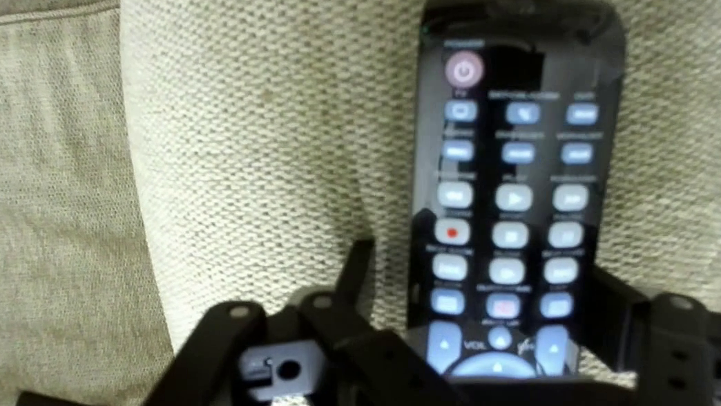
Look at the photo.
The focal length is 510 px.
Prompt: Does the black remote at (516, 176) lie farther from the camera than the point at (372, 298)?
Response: no

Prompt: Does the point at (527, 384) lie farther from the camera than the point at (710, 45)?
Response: no

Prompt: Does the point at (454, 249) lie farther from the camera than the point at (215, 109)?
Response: no

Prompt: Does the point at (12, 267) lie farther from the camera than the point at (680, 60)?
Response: yes

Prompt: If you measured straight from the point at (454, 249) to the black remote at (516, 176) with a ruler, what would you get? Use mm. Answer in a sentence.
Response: Measured in 3D, the distance from the point at (454, 249) to the black remote at (516, 176) is 25 millimeters.

